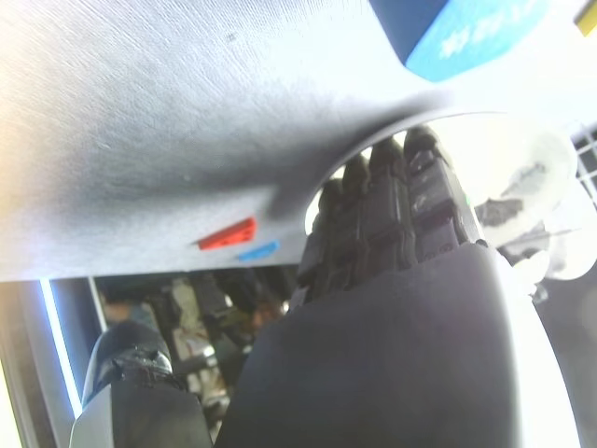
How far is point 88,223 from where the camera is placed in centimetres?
14.9

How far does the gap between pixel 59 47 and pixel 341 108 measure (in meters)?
0.099

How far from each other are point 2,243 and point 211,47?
0.448 ft

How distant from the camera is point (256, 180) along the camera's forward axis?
0.176 m

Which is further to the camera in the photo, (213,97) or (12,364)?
(12,364)

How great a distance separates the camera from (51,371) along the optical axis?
1.260 feet

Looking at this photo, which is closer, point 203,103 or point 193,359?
point 203,103

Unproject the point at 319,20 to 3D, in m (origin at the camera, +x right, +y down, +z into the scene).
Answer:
(0.000, -0.061, 0.086)

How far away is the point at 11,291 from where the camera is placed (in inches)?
14.69

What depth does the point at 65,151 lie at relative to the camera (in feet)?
0.318

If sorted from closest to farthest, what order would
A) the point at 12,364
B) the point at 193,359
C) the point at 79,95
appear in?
the point at 79,95, the point at 12,364, the point at 193,359

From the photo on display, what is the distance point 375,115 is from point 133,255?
19.0 cm

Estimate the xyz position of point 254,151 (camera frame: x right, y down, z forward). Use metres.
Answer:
(-0.031, -0.040, 0.144)

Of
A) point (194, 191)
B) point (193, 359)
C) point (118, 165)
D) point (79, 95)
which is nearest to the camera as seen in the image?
point (79, 95)

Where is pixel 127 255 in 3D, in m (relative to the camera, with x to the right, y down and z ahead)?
(-0.135, 0.012, 0.216)

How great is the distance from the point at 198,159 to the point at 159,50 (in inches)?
2.30

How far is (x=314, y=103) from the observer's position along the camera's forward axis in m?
0.124

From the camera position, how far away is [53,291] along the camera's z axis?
0.425m

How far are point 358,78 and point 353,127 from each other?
3.8 cm

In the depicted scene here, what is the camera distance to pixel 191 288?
1.882 meters

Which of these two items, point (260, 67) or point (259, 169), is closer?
point (260, 67)

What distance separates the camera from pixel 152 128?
0.103 m

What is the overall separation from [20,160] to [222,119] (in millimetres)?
63
